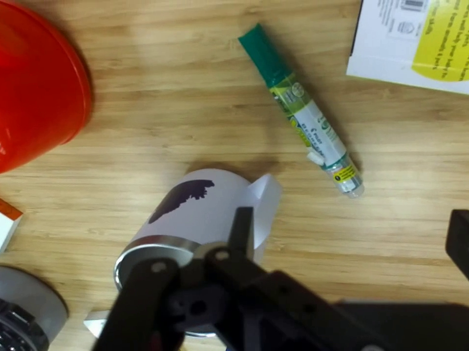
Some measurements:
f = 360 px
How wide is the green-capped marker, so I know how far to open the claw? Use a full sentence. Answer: For the green-capped marker, the width is 2.1 cm.
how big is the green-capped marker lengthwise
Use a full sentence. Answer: End to end, the green-capped marker spans about 13.6 cm.
